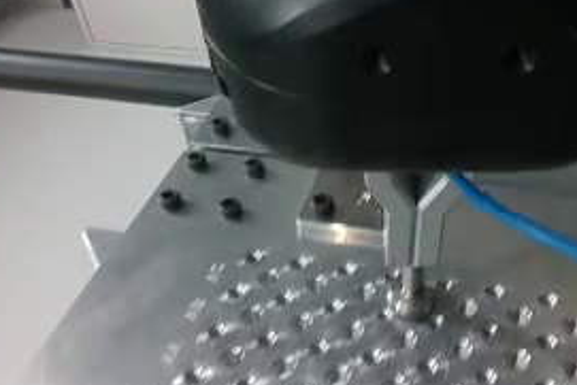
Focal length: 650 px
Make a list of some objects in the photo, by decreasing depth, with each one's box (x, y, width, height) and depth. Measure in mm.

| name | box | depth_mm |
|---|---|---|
| black screw | [211, 117, 21, 21] | 340 |
| black screw | [185, 151, 24, 21] | 319 |
| black screw | [245, 157, 21, 22] | 313 |
| black screw | [158, 189, 25, 24] | 298 |
| black screw | [219, 198, 24, 23] | 292 |
| black screw | [311, 194, 23, 25] | 284 |

